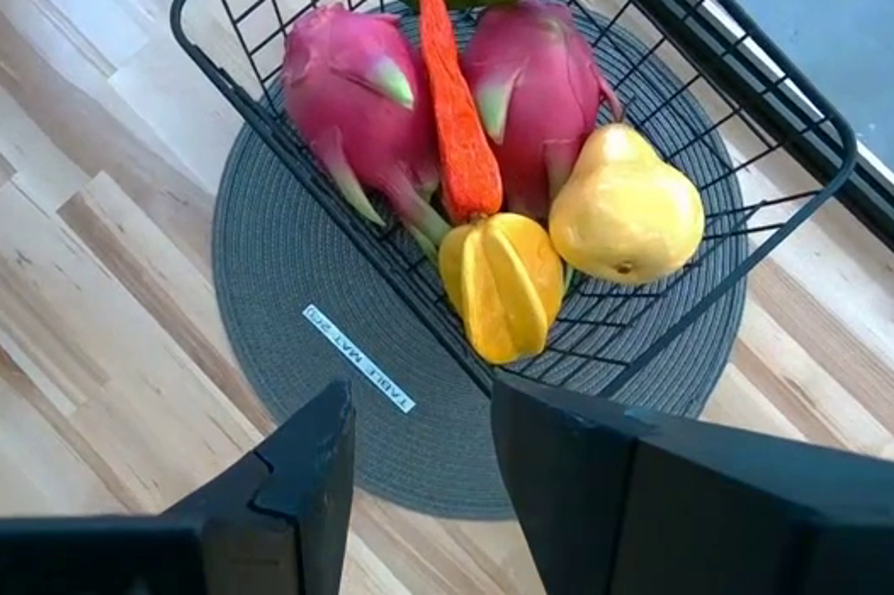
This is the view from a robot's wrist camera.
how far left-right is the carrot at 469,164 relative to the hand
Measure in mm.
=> Right: 41 millimetres.
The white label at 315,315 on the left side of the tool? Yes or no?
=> Yes.
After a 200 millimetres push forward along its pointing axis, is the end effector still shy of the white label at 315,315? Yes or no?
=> Yes.
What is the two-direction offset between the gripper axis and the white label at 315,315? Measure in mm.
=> Left: 53 millimetres / down: 84 millimetres.
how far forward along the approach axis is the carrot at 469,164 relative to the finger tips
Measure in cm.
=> Approx. 21.4 centimetres.
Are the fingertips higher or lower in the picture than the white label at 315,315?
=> Lower.
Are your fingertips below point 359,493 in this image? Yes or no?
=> No.
